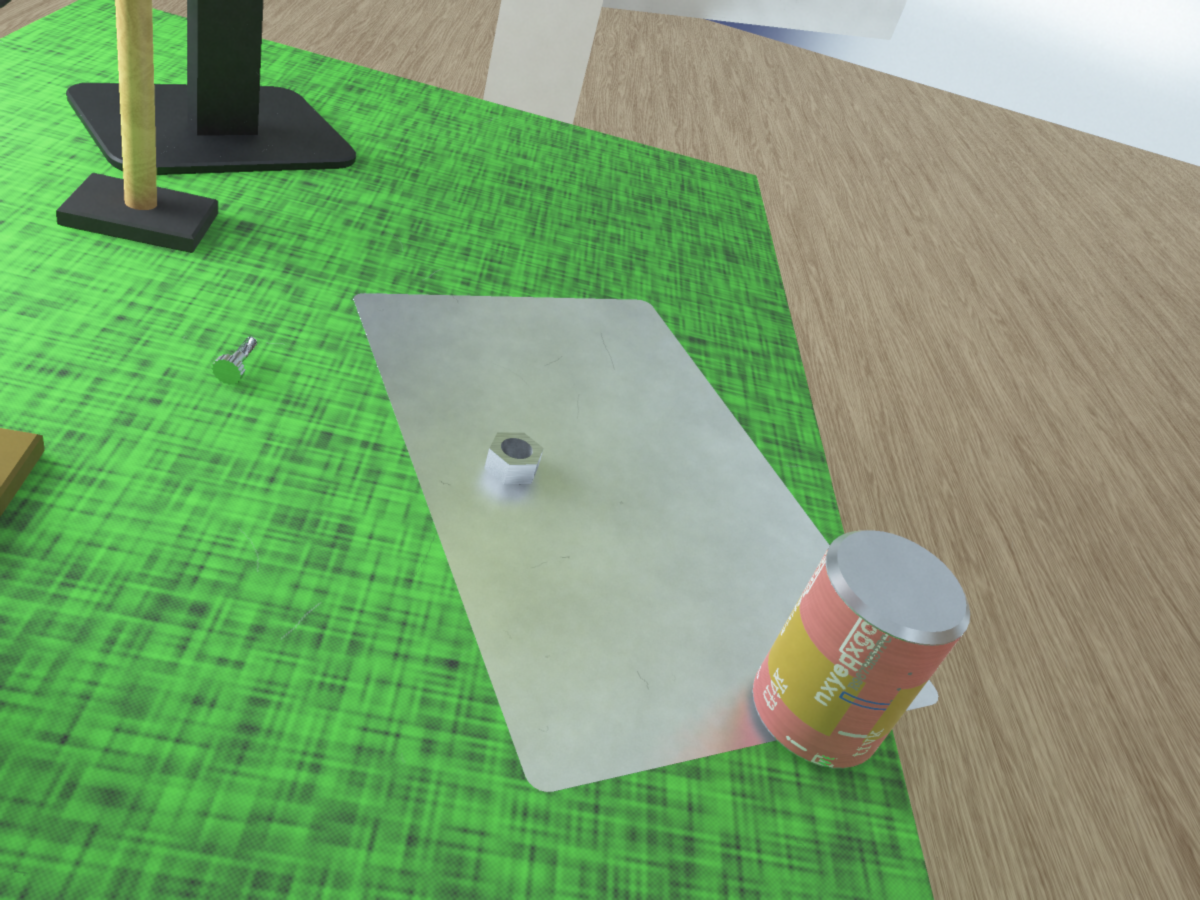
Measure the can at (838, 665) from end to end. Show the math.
Physical size ≈ 12.5 cm
Edge pixels: (781, 743), (925, 550)
Size in the image = √((925 - 781)² + (743 - 550)²) = 241 px
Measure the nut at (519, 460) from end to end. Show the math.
Physical size ≈ 3.2 cm
Edge pixels: (489, 450), (537, 466)
Size in the image = √((537 - 489)² + (466 - 450)²) = 51 px
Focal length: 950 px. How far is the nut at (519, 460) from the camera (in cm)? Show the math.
Distance from the camera = focal length × physical size / size in the image = 950 × 3.2 / 51 = 59.6 cm
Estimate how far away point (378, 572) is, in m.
0.53
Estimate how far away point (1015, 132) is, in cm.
452.9
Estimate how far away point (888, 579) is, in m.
0.46
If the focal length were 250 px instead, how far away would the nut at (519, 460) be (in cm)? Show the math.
Distance from the camera = focal length × physical size / size in the image = 250 × 3.2 / 51 = 15.7 cm
